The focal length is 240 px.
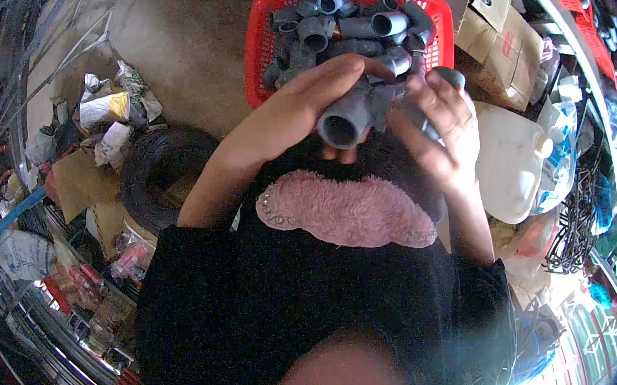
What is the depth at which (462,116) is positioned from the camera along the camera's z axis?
0.14 m

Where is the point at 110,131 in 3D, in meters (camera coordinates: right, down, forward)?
(-0.850, -0.261, 0.720)

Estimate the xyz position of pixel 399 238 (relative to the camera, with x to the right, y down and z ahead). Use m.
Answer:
(0.079, 0.040, 0.192)

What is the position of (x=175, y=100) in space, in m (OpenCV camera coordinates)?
(-0.659, -0.455, 0.967)

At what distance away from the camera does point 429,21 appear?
22.1 centimetres

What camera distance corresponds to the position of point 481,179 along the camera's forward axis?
0.55 meters

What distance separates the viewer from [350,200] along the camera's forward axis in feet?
0.66

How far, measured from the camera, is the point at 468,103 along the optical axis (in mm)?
146

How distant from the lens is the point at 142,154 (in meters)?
0.86

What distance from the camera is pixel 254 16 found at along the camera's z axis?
0.853ft

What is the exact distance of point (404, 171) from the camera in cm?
26.5

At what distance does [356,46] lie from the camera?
0.26m
